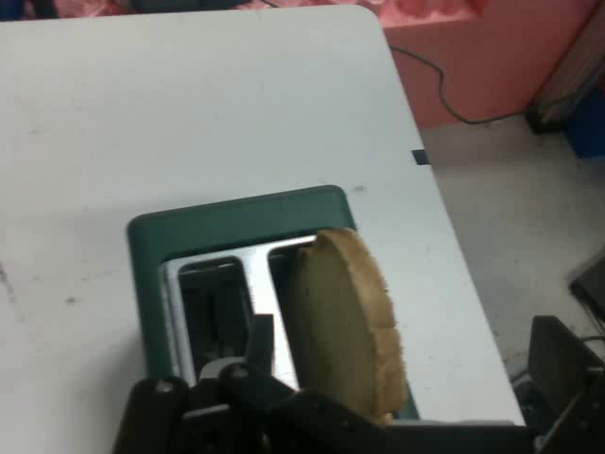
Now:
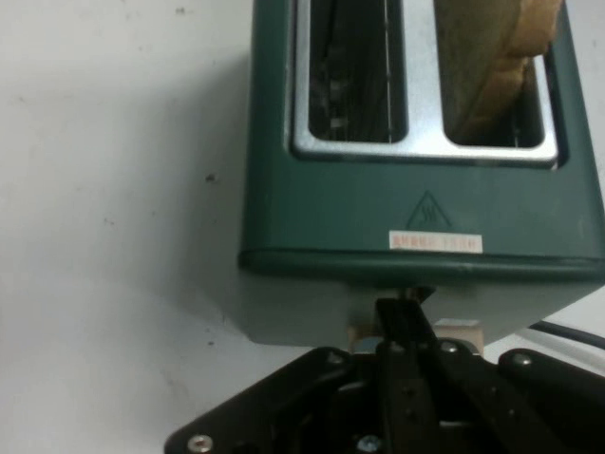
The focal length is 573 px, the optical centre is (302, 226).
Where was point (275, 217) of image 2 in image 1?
out of view
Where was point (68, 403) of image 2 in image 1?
out of view
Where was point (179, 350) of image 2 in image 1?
out of view
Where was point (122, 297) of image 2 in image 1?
out of view
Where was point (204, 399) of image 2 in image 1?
out of view
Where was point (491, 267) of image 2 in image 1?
out of view
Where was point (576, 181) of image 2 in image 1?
out of view
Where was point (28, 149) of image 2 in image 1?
out of view
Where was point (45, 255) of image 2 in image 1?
out of view
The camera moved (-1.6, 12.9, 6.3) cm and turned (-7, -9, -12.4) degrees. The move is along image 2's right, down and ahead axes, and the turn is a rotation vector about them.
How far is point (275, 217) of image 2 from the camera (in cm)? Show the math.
Match in image 1: out of view, so can't triangulate
Depth by eye: about 18.8 cm
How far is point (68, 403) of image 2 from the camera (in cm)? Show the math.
Match in image 1: out of view, so can't triangulate
Depth by eye: about 31.9 cm
